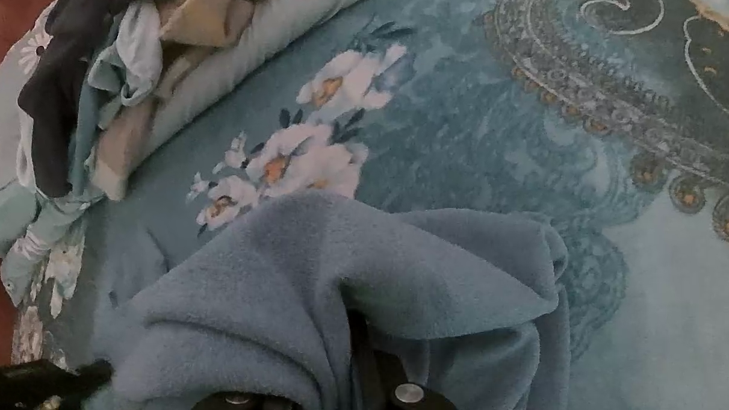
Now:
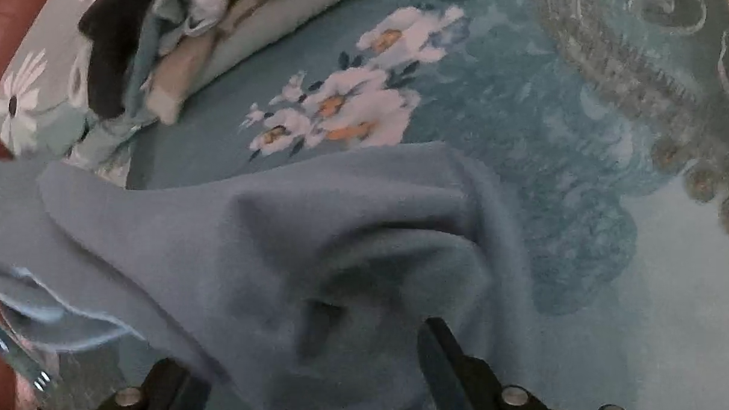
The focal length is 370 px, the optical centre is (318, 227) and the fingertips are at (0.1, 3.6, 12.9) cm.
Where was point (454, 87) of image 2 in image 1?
[404, 134]
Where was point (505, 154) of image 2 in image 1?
[470, 203]
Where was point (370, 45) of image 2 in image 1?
[310, 98]
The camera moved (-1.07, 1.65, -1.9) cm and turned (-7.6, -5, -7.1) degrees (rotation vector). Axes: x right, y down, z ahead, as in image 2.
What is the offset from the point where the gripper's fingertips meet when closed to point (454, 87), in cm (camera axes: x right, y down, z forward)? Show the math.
In image 1: (404, 134)
Lens distortion: too large to triangulate
Depth by eye ≈ 22.4 cm
Right of the camera ≈ 9.2 cm
Down from the camera ≈ -9.4 cm
From the fingertips = (right, down, depth) - fingertips = (9.2, -9.4, 22.4) - (0.1, 3.6, 12.9) = (9.1, -13.0, 9.5) cm
Is that point where the fingertips would close? no
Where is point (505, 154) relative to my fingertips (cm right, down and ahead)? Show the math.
In image 1: (470, 203)
Lens distortion: too large to triangulate
Depth by eye ≈ 19.0 cm
Right of the camera ≈ 10.8 cm
Down from the camera ≈ -4.2 cm
From the fingertips = (right, down, depth) - fingertips = (10.8, -4.2, 19.0) - (0.1, 3.6, 12.9) = (10.7, -7.8, 6.1) cm
Is that point where the fingertips would close? no
